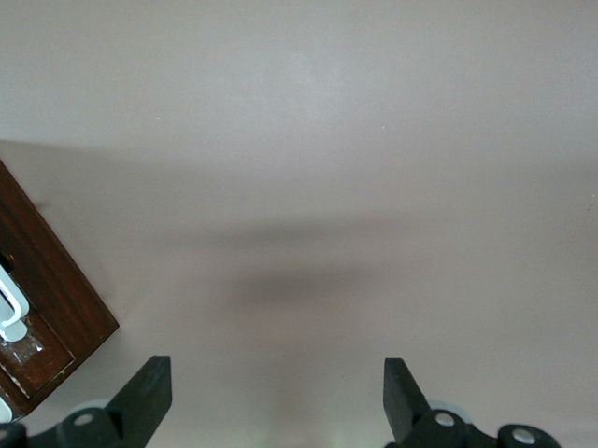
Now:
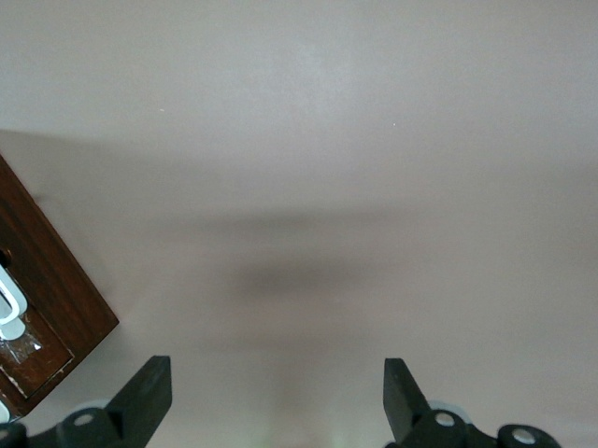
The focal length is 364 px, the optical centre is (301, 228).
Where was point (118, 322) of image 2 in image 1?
[118, 326]
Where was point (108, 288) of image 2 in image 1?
[109, 293]
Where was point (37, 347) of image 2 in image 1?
[39, 349]
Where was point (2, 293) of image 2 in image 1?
[5, 296]
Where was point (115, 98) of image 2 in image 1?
[113, 107]
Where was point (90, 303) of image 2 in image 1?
[90, 307]
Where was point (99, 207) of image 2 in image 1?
[99, 213]
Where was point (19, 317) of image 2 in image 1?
[21, 320]
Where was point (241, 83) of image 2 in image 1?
[234, 90]
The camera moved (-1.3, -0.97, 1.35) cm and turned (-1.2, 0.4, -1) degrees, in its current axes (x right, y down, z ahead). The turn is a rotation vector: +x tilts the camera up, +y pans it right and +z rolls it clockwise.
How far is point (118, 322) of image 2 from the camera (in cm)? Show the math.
Same point in image 1: (118, 326)
Lens distortion: small
Without the rotation = (118, 326) rotated by (1.2, -0.4, 1) degrees = (114, 315)
Shift in y = 315 − 322 = -7 px, too small to triangulate
Estimated depth ≈ 61.0 cm
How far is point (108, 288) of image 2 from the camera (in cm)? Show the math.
Same point in image 1: (109, 293)
Lens distortion: small
Without the rotation = (109, 293) rotated by (1.2, -0.4, 1) degrees = (105, 282)
Shift in y = 282 − 288 = -6 px, too small to triangulate
Estimated depth ≈ 59.6 cm
